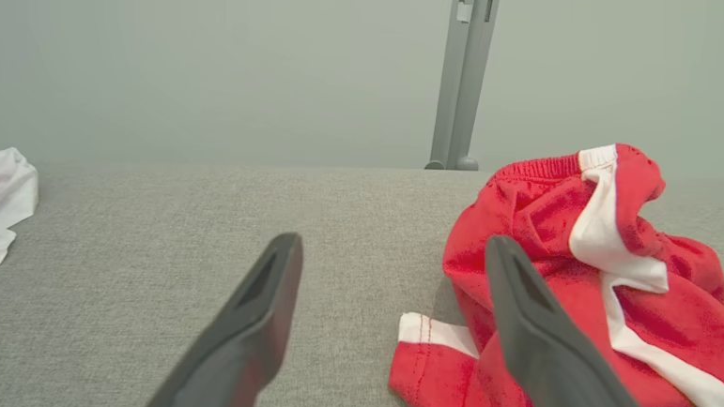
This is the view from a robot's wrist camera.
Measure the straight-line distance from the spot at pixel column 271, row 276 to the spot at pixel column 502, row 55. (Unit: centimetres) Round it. About 73 cm.
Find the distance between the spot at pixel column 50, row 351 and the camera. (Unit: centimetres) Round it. About 23 cm.
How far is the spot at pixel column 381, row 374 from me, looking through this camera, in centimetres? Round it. About 23 cm.
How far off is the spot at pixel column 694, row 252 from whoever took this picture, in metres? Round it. About 0.26 m.
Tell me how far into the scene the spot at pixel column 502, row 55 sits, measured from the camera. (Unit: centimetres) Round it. About 73 cm.
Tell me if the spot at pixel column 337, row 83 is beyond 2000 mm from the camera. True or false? False.
